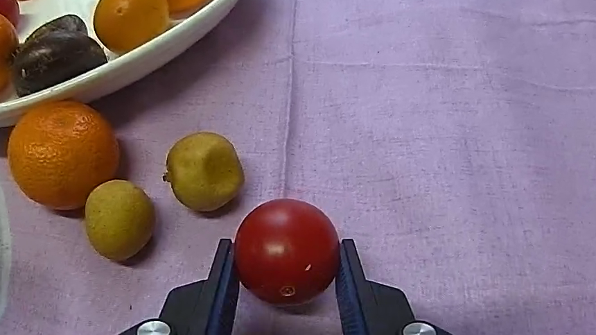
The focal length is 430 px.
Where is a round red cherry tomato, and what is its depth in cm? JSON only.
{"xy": [287, 246], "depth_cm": 10.6}
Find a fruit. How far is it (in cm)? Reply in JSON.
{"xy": [64, 149], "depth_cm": 13.4}
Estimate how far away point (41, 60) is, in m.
0.144
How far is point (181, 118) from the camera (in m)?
0.179
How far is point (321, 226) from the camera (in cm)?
11.2
